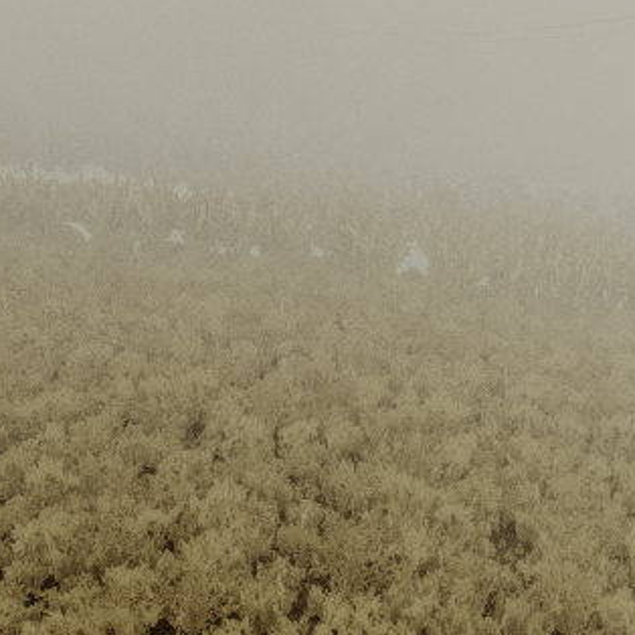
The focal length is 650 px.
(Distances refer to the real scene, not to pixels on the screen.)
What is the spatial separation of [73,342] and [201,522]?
5846mm

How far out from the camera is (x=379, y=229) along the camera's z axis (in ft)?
57.6

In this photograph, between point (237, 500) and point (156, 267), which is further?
point (156, 267)

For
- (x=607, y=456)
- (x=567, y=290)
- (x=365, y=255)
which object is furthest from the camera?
(x=365, y=255)

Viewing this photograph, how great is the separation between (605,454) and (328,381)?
426 centimetres

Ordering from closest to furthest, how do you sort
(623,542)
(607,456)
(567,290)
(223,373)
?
1. (623,542)
2. (607,456)
3. (223,373)
4. (567,290)

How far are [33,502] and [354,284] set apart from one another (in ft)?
31.6

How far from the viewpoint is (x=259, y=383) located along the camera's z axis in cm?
966

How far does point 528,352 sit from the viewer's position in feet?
39.7

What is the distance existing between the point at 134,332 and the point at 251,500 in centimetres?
495

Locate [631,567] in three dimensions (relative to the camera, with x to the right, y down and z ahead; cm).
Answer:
(333, 261, 672)

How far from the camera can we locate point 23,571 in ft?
21.8

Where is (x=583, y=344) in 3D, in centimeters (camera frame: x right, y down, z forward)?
(546, 56, 1269)

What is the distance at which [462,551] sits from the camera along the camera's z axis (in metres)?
6.87

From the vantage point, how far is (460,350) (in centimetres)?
1177

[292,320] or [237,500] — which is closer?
[237,500]

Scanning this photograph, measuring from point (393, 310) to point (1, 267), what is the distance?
8.20m

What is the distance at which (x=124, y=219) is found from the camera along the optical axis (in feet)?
66.1

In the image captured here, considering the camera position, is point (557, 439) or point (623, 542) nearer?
point (623, 542)

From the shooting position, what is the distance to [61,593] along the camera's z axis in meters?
6.68

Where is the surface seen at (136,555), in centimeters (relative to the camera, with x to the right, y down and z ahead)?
(-164, 221, 695)

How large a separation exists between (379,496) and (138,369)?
4.49m
